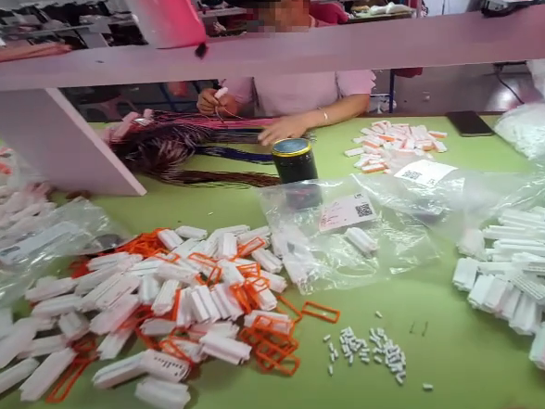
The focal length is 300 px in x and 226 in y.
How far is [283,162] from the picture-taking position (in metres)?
0.456

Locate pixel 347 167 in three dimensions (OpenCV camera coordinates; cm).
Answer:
(16.2, -10.7, 62.5)

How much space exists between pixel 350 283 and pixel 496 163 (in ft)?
1.390

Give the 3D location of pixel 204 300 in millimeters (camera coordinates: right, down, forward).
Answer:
(-79, 150, 405)

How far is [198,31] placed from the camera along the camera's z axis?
37.0cm

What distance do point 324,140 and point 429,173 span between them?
367mm

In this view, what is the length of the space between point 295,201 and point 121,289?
27.5cm

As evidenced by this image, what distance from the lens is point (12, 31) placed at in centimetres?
236.6

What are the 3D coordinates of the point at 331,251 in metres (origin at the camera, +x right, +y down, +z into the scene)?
(0.088, 0.090, 0.450)

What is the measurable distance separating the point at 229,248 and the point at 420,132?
564 millimetres

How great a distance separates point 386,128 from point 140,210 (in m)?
0.621

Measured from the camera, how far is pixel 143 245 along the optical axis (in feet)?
1.776

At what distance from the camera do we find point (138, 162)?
2.638 feet

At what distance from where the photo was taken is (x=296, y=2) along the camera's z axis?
70.9 centimetres

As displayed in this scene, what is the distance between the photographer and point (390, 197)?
0.438 meters

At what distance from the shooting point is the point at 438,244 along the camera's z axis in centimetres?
41.1

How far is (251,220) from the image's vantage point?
56.4 cm
